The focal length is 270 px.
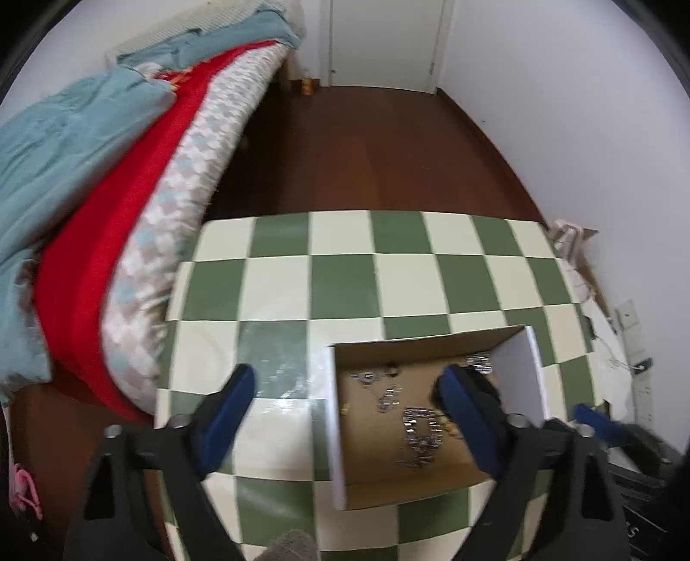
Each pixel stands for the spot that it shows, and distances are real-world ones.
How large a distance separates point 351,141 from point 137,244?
46.64 inches

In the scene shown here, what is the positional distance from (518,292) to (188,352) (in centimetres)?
40.4

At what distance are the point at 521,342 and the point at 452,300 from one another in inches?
3.90

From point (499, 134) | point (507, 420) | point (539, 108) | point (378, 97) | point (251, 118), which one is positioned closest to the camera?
point (507, 420)

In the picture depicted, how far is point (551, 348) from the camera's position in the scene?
260mm

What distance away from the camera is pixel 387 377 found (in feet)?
0.795

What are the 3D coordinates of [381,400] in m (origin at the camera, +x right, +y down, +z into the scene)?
(0.032, 0.101, 0.232)

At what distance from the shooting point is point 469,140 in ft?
4.312

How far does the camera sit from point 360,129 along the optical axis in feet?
4.118

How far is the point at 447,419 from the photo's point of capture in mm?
218

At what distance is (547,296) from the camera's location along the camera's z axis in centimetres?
29.5

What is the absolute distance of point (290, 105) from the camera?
141.1cm

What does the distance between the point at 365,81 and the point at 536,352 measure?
221.1 cm

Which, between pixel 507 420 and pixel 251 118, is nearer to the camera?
pixel 507 420

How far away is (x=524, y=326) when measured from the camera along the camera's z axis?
0.197 m

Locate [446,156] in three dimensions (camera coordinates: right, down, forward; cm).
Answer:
(52.0, -71.4, 118.5)

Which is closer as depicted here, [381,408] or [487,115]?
[381,408]
